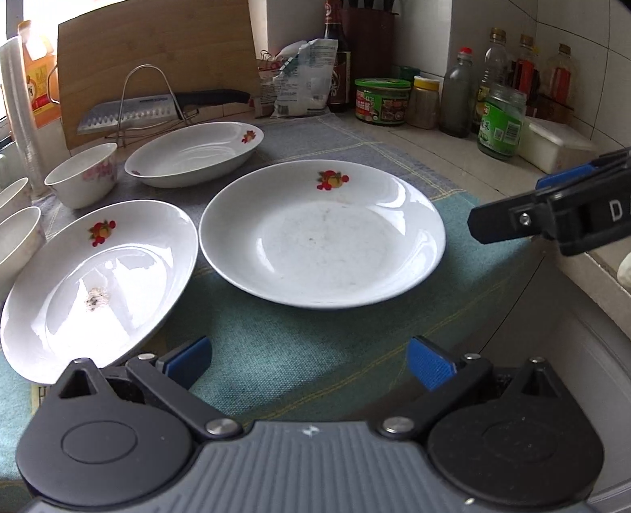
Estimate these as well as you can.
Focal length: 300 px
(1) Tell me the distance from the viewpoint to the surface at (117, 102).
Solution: 35.2 cm
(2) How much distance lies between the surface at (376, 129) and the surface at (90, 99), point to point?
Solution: 48.9 cm
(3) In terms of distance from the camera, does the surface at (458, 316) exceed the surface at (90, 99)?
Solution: nope
